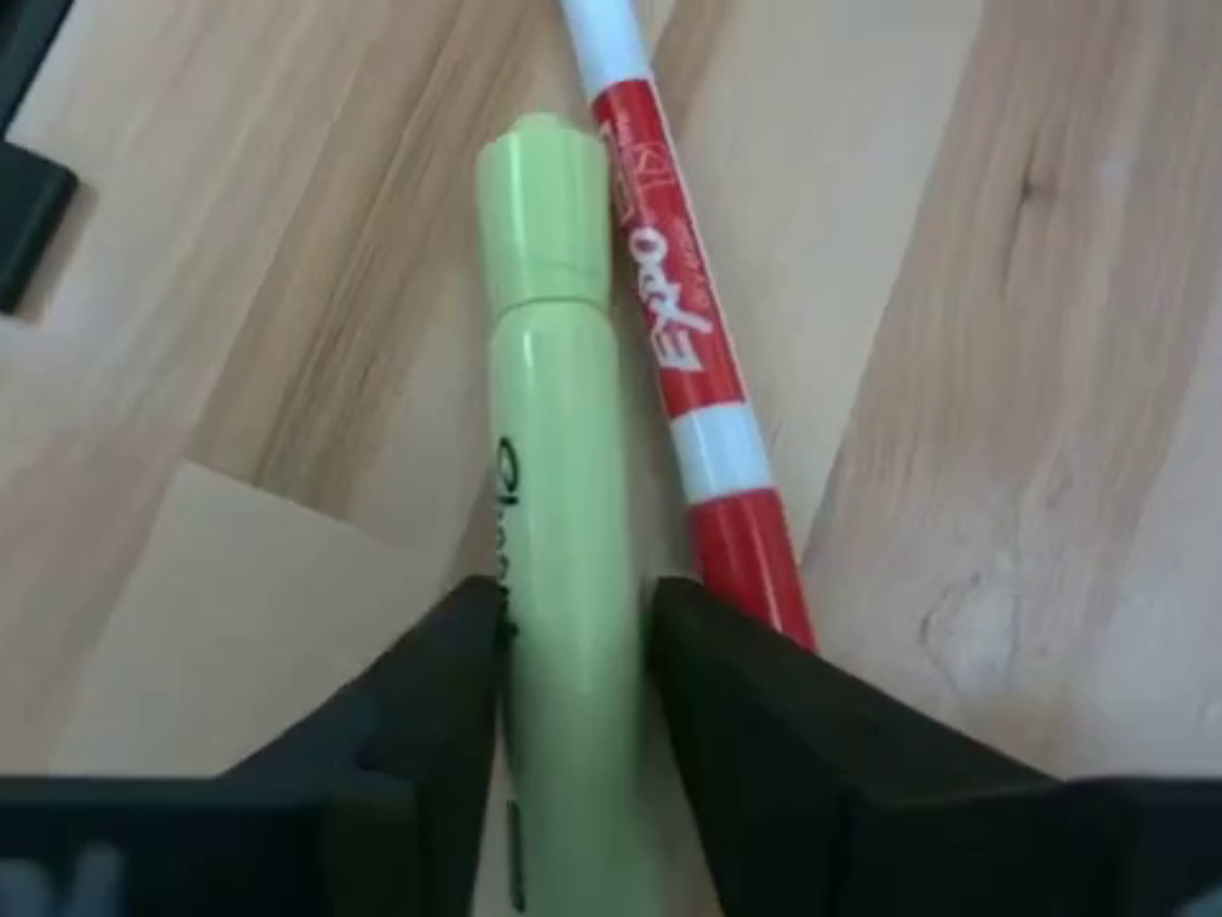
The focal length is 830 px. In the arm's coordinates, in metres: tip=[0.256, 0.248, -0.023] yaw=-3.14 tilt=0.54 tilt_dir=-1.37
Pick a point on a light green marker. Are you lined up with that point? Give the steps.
Light green marker: at (561, 385)
Spot straight below the gripper: (578, 602)
Gap right in the image ≈ -0.001 m
Gap up in the image ≈ 0.024 m
Image right, in the arm's axes = (cos(yaw), sin(yaw)) = (cos(-3.14), sin(-3.14)) = (-1.000, -0.002)
Image up, in the arm's axes = (-sin(yaw), cos(yaw)) = (0.002, -1.000)
Move = gap right × image right + gap up × image up = -0.001 × (-1.000, -0.002) + 0.024 × (0.002, -1.000) = (0.001, -0.024) m
New position = tip + move = (0.256, 0.248) + (0.001, -0.024) = (0.257, 0.224) m
Distance to move = √(0.001² + (-0.024)²) = 0.024 m
Lined up (within 0.02 m)? 0.024 ≥ 0.02, so no
